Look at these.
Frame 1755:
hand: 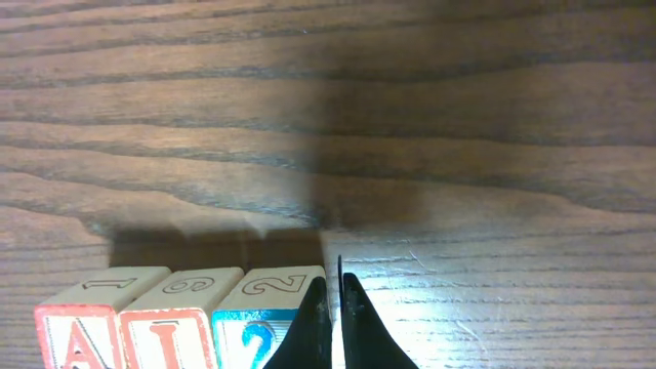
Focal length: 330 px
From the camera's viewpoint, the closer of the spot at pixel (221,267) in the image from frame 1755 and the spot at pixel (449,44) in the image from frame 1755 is the spot at pixel (449,44) in the image from frame 1755.
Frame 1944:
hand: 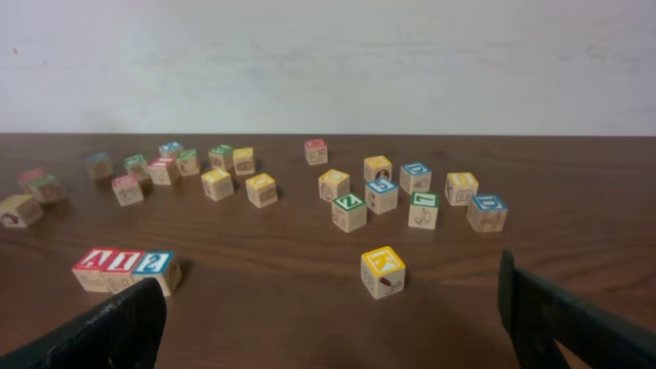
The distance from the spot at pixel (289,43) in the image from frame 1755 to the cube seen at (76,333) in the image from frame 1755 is 11.7 centimeters.
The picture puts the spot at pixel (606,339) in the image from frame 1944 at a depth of 6.1 centimeters.
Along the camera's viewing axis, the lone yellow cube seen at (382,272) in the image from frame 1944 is 28.9 centimeters out.
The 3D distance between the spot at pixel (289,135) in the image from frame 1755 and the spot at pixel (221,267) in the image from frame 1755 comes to 5.7 centimeters.
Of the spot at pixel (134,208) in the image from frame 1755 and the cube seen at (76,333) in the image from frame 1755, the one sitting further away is the spot at pixel (134,208) in the image from frame 1755.
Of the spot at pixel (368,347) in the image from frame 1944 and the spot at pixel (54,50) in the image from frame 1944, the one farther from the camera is the spot at pixel (54,50) in the image from frame 1944.
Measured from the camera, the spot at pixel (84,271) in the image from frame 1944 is 30.8 centimeters away.
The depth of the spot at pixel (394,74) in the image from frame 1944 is 55.8 centimeters.
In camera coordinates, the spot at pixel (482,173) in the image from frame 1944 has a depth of 47.8 centimeters.
